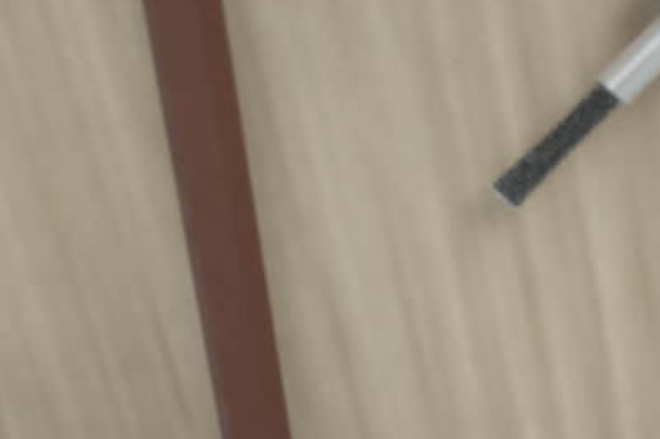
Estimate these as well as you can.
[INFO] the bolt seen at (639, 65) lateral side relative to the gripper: right
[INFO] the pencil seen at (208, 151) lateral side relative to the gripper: left
